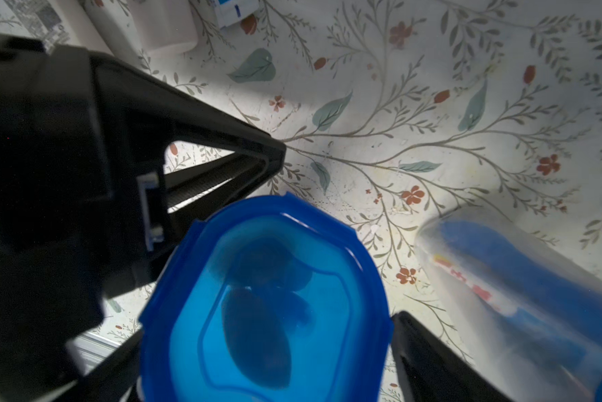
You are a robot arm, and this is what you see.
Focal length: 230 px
end-effector offset to the white bottle at pixel <162, 16>	Left 7.3cm, then up 11.5cm, then forward 10.0cm
